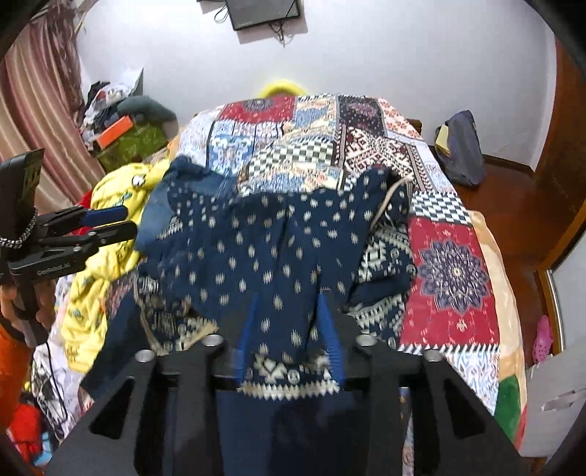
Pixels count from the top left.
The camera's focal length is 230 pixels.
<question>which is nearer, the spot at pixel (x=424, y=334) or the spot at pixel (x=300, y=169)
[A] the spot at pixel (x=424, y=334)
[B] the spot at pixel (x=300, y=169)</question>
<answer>A</answer>
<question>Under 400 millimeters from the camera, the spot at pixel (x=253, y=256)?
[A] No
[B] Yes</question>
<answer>B</answer>
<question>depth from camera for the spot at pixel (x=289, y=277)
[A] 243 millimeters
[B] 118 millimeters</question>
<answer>A</answer>
